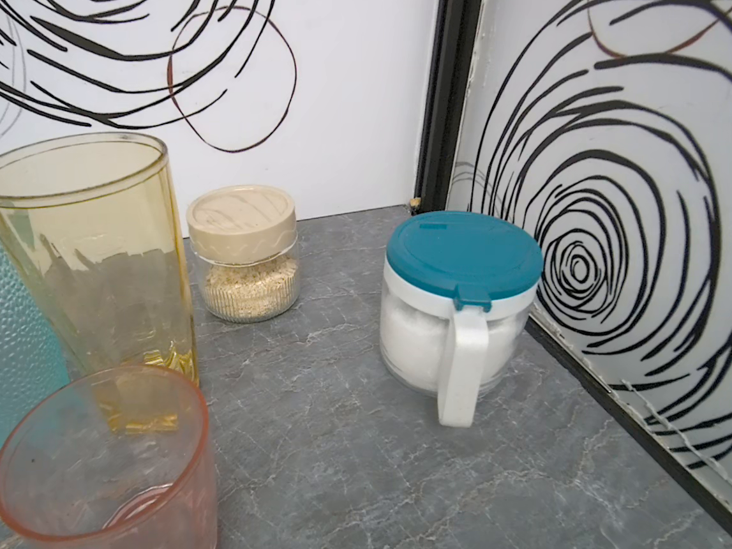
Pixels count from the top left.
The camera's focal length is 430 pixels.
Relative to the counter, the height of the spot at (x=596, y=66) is 14.0 centimetres.
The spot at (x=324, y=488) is 0.0 centimetres above the counter.
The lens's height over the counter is 19.9 centimetres.
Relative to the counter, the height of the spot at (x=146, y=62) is 14.1 centimetres.
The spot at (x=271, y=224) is 7.3 centimetres above the counter.
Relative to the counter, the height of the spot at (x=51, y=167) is 12.9 centimetres.
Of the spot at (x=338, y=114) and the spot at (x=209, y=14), the spot at (x=209, y=14) is higher.
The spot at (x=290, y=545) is 0.0 centimetres above the counter.
